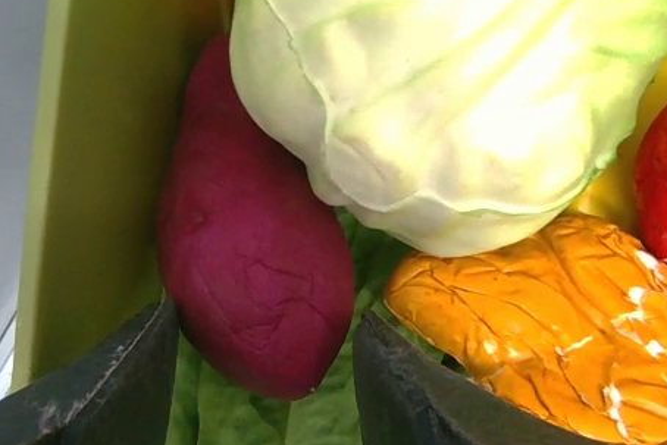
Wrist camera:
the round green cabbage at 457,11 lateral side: Right.
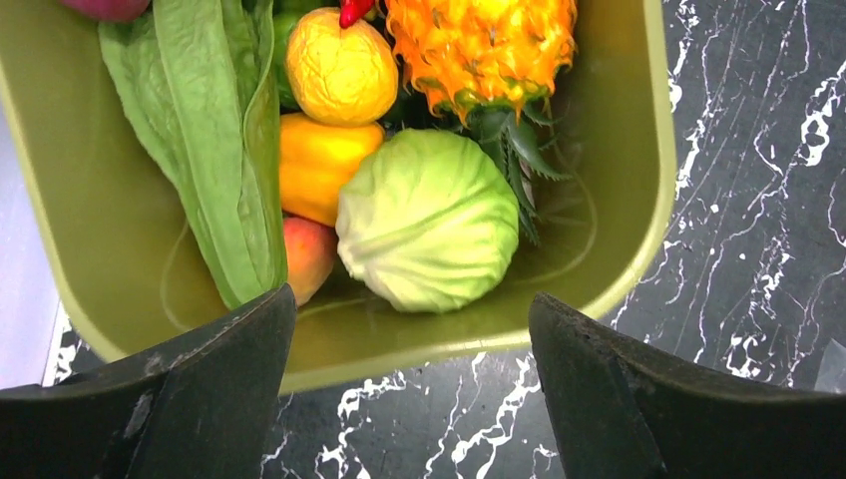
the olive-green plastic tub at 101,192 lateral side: Left.
